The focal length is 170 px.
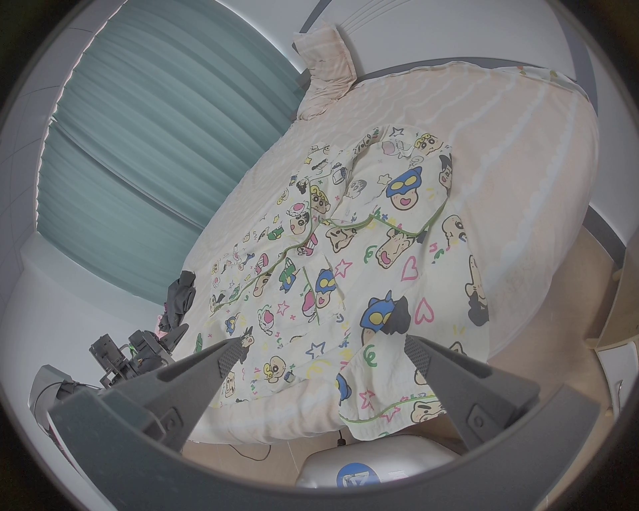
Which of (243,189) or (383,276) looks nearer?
(383,276)

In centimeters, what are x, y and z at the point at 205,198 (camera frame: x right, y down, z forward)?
(-109.0, -55.2, 141.9)

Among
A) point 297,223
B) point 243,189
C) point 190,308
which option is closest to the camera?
point 297,223

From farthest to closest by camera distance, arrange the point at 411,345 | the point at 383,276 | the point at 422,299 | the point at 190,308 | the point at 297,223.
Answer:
the point at 190,308
the point at 297,223
the point at 383,276
the point at 422,299
the point at 411,345

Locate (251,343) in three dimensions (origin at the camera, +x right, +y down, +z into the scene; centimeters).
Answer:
(-10.8, 14.0, 24.5)

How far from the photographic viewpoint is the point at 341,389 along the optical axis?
12.4 centimetres

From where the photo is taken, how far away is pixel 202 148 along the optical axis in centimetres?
115.1

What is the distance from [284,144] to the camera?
806mm

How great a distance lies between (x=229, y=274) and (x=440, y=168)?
19.31 inches

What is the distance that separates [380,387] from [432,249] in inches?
5.42

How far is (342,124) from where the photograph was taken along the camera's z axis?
450mm

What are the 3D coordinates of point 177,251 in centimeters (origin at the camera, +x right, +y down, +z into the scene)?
(-158.3, -5.4, 158.7)

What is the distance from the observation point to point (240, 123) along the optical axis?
1152 millimetres

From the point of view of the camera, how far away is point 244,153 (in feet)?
4.330

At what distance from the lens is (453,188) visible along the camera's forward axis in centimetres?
15.8

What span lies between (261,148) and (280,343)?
1.635 meters

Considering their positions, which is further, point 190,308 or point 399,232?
point 190,308

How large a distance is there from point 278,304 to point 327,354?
0.114m

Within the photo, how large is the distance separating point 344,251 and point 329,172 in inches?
6.94

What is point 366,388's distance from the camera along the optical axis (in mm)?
130

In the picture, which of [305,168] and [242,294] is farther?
[305,168]

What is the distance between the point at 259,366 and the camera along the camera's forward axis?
0.696 feet

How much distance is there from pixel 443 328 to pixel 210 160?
1788mm
